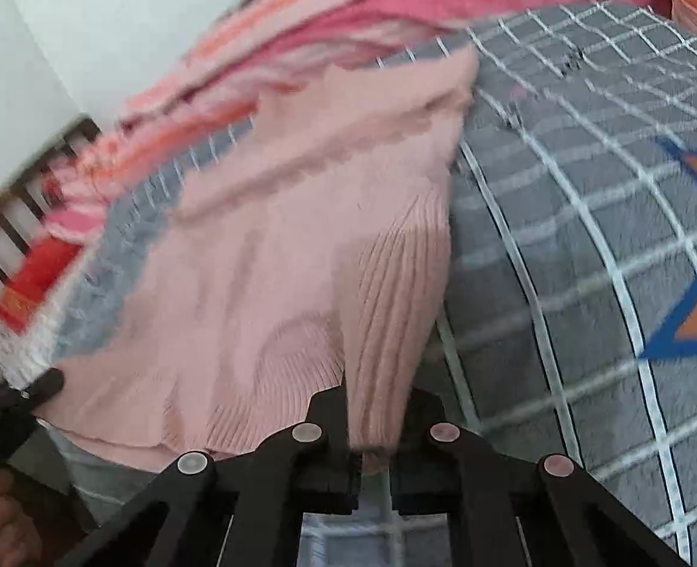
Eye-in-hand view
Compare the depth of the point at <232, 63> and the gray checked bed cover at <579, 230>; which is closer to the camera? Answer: gray checked bed cover at <579, 230>
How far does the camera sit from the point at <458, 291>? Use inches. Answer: 6.6
